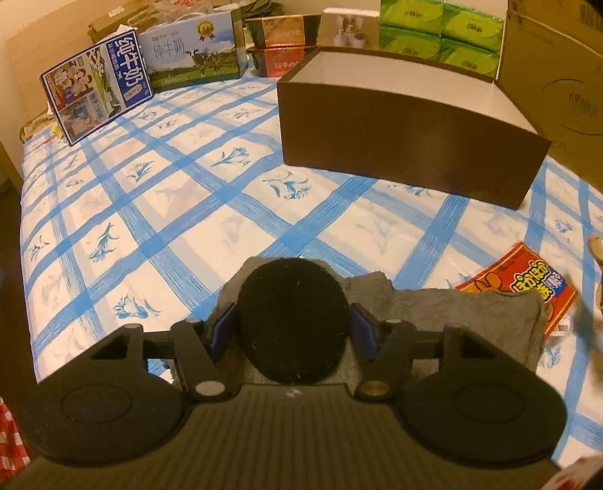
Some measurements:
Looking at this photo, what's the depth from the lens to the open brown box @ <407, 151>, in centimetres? 30.0 cm
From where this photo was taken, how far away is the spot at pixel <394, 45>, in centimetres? 45.1 cm
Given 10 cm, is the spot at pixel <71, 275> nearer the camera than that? No
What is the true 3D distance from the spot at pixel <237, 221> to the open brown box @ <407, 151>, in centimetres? 21.3 cm
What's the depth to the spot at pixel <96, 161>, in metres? 0.445 m
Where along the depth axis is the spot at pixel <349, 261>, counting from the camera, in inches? 10.5 in
